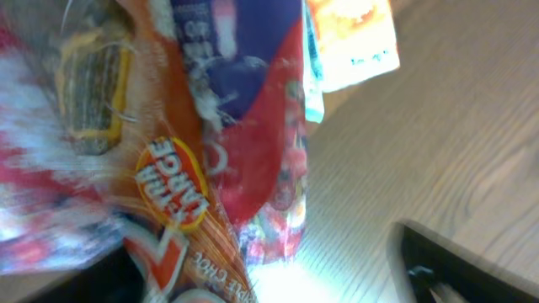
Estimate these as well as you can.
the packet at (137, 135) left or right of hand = left
